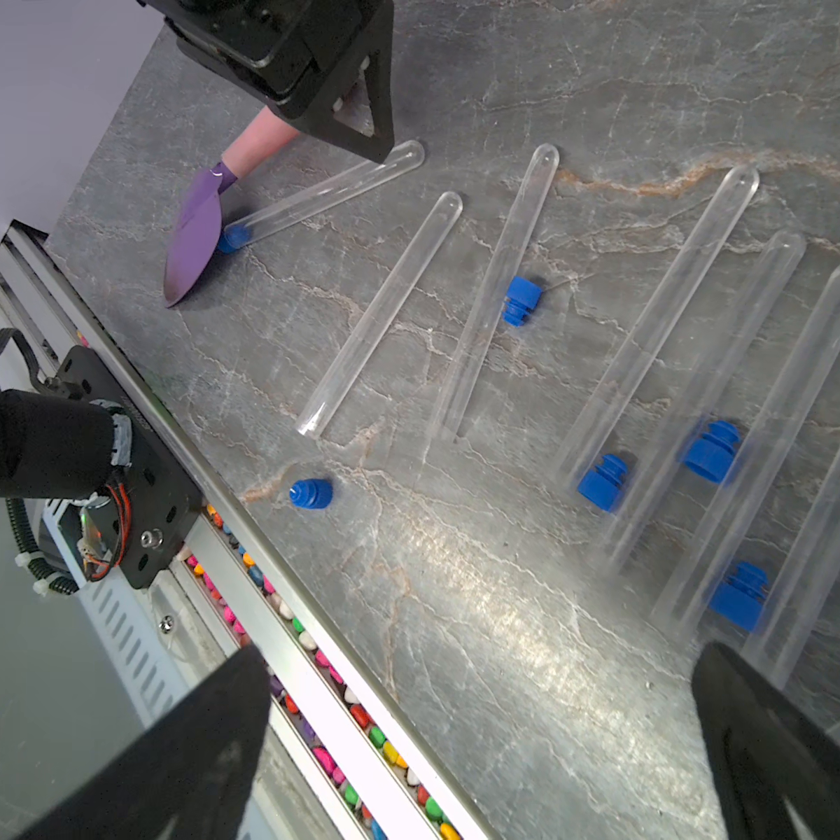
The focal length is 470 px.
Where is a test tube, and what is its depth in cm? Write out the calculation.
Position in the image: (370, 327)
Edge pixels: (303, 434), (457, 194)
Span in the image = √((457 − 303)² + (434 − 194)²) = 285 px
Actual span ≈ 15.6 cm
Depth = focal length × actual span ÷ span in the image = 470 × 15.6 ÷ 285 = 25.7 cm
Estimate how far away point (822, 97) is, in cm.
20.2
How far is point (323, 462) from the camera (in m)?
0.269
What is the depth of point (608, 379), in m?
0.214
